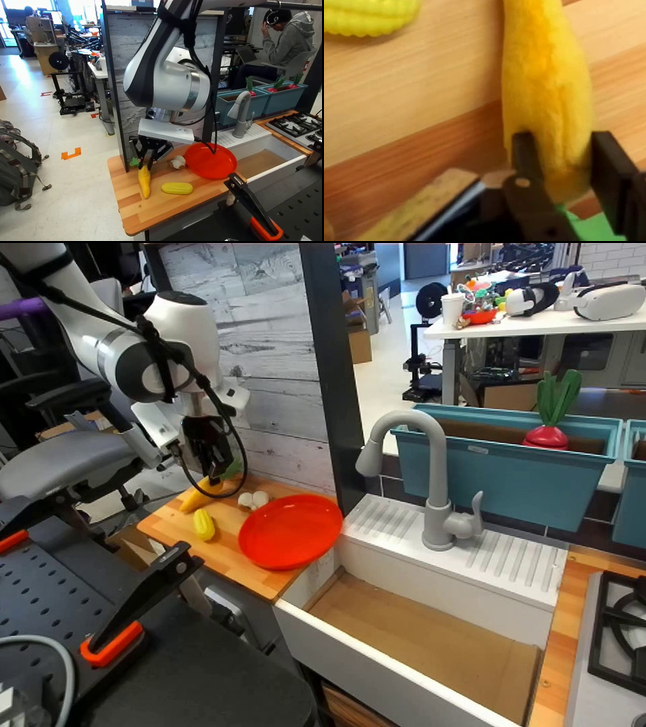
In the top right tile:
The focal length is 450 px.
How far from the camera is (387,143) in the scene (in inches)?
7.64

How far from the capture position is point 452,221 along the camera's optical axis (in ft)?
0.371

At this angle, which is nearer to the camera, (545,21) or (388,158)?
(545,21)

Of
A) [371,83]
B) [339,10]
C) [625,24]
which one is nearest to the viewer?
[339,10]

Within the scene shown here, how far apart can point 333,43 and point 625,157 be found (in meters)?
0.119

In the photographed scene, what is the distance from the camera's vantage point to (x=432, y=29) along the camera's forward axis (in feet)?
0.615

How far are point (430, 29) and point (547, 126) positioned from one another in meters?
0.066

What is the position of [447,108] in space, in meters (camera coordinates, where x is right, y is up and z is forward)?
(-0.016, 0.005, 0.198)

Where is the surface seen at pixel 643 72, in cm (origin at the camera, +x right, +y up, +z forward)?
(7.9, 2.4, 22.1)

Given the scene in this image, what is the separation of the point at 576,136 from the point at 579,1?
75 millimetres

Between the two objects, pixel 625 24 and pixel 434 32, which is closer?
pixel 434 32

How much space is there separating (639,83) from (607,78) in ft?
0.062

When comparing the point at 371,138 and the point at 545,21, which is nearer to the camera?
the point at 545,21

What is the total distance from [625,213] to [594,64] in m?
0.093

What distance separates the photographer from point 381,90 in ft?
0.617

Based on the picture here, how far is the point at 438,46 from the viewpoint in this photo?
0.190 m

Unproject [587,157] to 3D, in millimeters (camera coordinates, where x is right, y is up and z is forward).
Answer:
(37, -14, 163)

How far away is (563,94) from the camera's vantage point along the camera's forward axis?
159 millimetres

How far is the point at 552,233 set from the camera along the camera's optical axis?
9.7cm

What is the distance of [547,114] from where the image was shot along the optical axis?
16.1cm

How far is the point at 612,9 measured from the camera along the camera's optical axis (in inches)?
8.19

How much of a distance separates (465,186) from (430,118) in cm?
7.8

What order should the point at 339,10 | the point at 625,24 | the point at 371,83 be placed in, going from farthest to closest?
the point at 625,24 → the point at 371,83 → the point at 339,10
